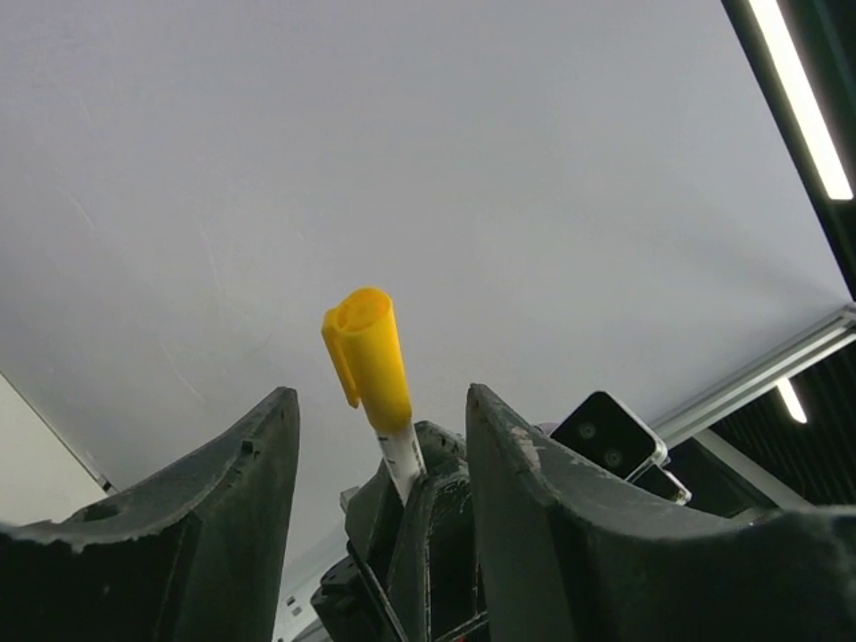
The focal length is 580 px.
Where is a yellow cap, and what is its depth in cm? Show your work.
Pixel: (360, 331)
Opposite edges: (335, 368), (400, 356)
Apparent span = √((400 − 335)² + (368 − 356)²) = 66 px
Physical span ≈ 1.3 cm
Depth = focal length × physical span ÷ apparent span = 580 × 1.3 ÷ 66 = 11.4 cm
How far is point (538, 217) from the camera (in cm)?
71.9
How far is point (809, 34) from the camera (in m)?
1.976
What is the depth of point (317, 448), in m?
0.780
